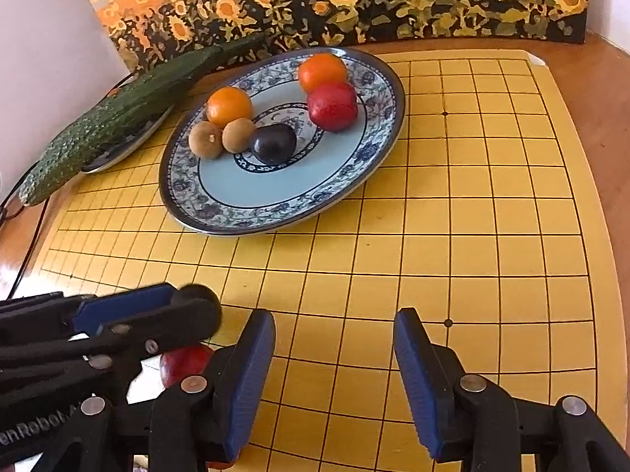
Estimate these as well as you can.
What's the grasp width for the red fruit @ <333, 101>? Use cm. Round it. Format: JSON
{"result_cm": 3}
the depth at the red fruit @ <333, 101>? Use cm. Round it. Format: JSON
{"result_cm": 20}
